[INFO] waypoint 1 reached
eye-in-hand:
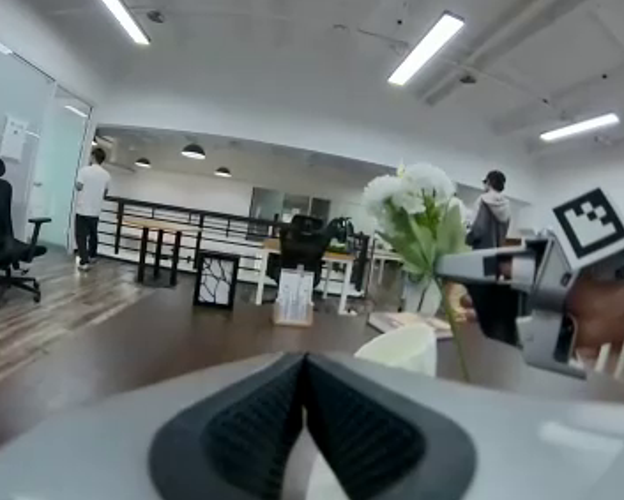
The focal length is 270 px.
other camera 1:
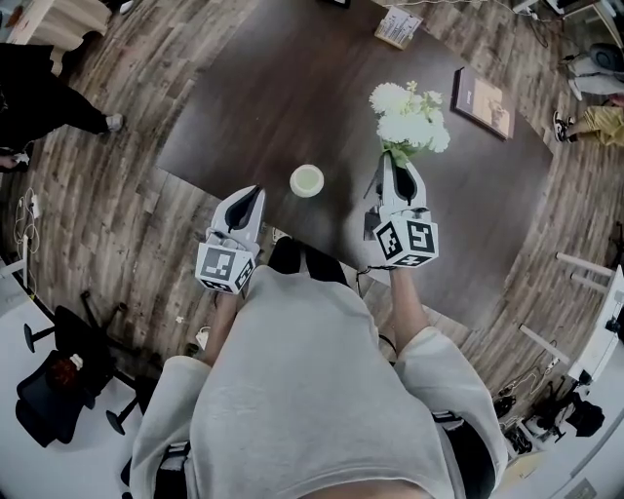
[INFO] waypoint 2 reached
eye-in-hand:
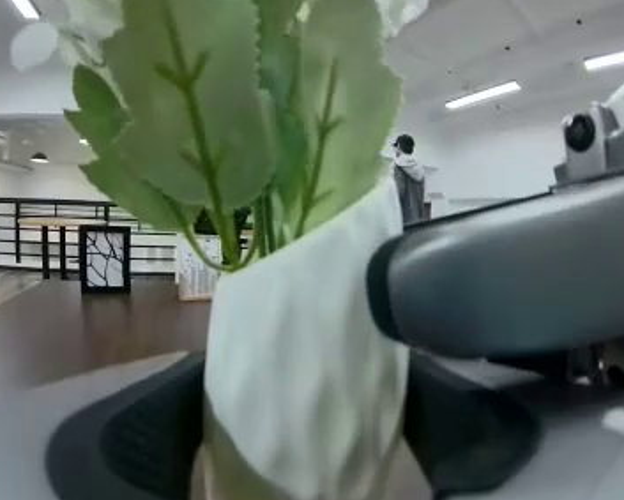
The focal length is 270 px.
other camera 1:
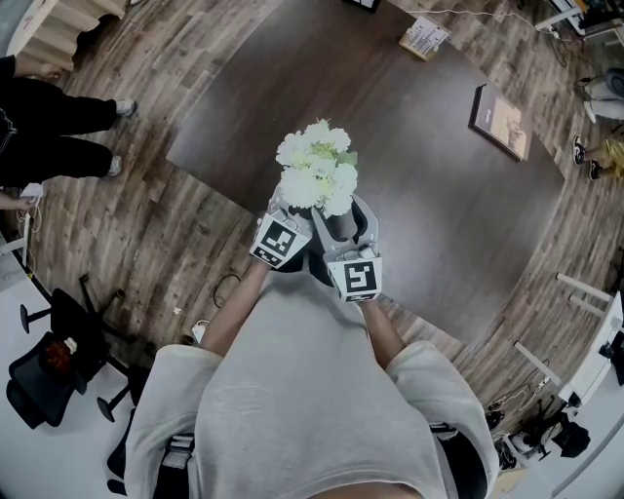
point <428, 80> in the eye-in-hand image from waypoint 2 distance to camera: 3.7 m
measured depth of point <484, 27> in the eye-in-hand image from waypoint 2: 2.3 m
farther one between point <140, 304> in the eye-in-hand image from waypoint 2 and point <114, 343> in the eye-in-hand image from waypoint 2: Point <140, 304> in the eye-in-hand image from waypoint 2
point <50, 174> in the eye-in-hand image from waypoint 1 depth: 2.5 m
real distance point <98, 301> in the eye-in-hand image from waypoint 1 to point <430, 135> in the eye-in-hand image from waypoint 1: 4.9 m
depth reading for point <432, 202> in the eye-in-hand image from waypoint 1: 0.3 m
